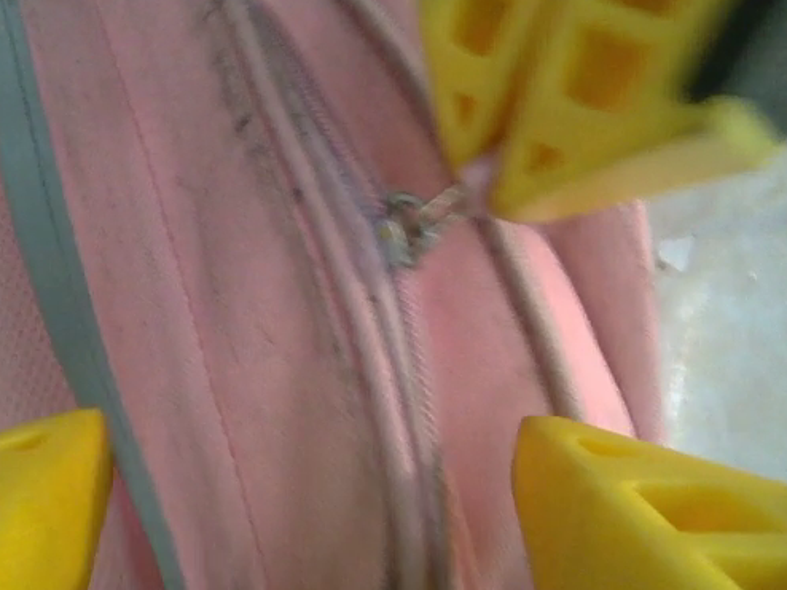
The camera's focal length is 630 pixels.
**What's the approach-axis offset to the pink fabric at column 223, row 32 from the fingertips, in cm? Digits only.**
7.0

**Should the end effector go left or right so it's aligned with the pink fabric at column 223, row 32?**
left

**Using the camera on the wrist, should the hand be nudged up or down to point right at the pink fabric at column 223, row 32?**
up

